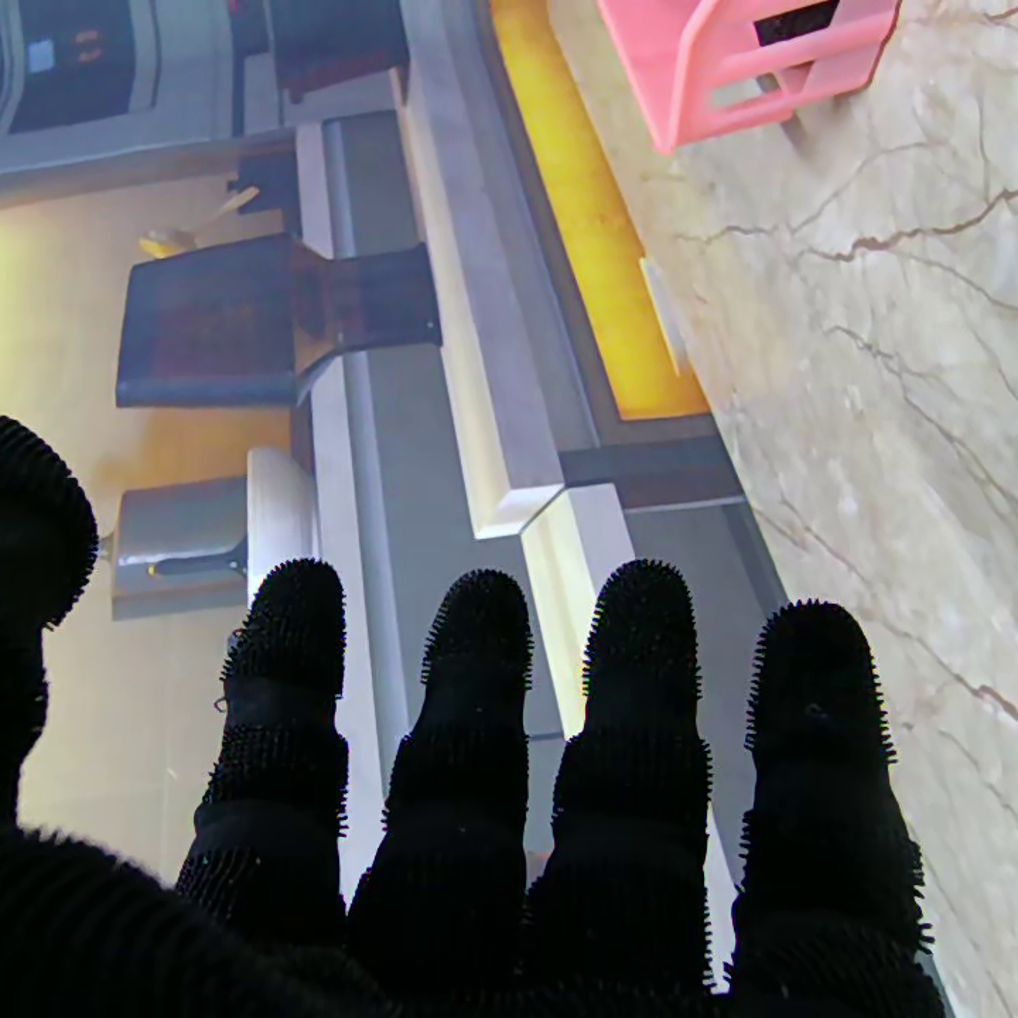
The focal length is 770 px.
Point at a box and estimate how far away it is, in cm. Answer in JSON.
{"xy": [747, 57], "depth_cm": 26.3}
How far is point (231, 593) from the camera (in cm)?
49.0
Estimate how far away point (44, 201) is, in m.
0.721
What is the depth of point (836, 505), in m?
0.389
